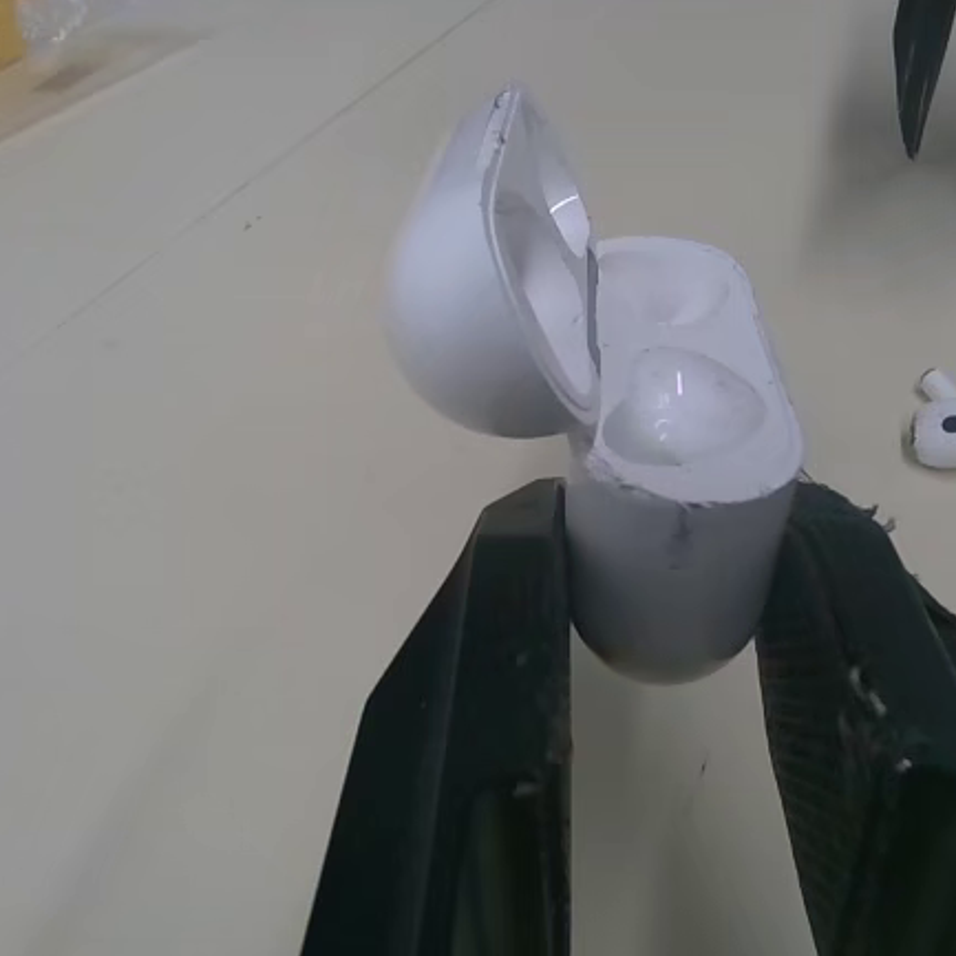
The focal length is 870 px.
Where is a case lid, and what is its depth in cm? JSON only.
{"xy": [491, 296], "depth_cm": 7.1}
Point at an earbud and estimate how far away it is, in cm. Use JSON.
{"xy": [952, 429], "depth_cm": 19.5}
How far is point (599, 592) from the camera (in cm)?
7.9
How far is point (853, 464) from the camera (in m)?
0.20
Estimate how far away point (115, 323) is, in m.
0.27
